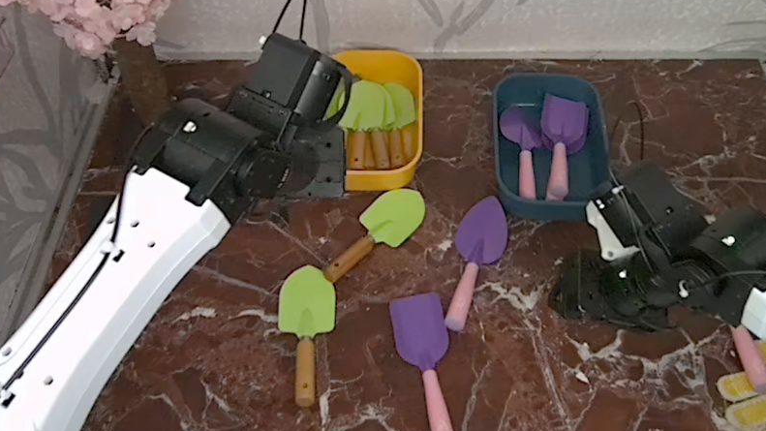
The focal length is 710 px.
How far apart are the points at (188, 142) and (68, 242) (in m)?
0.642
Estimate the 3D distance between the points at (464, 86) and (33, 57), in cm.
67.1
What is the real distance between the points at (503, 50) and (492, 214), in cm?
36.0
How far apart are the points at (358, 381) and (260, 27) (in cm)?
62.7
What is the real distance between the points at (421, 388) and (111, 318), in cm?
52.2
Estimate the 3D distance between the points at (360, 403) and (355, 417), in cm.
1.8
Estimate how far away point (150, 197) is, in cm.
46.1
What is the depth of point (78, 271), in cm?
44.0
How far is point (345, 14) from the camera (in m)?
1.203
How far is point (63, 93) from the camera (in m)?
1.146
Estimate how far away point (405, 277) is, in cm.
97.2
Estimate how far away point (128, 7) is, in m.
0.865
